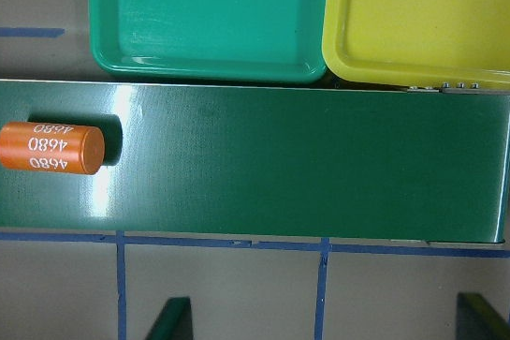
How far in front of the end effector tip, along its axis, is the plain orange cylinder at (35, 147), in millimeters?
246

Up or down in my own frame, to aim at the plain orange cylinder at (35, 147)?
up

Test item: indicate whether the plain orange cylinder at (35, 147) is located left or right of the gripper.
left

